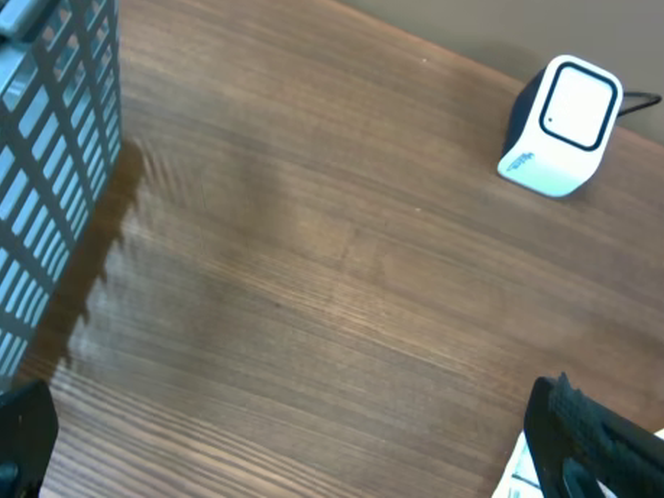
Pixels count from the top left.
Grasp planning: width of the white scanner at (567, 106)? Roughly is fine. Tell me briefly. Best guess: 4in.
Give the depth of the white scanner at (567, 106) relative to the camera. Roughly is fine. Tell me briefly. 19in or so.
